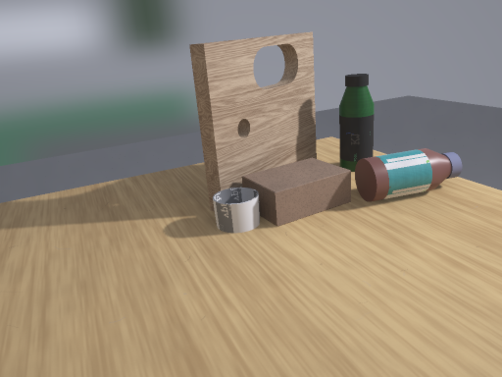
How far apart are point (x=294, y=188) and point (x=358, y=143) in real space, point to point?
6.7 inches
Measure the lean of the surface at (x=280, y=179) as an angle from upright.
90 degrees
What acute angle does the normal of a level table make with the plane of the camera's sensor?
20 degrees
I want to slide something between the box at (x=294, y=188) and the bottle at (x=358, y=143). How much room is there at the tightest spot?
2.8 inches
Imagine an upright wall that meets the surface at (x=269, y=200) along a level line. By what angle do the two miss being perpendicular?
90 degrees
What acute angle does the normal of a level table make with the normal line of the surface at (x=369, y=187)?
90 degrees
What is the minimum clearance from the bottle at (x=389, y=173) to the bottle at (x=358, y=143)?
2.6 inches
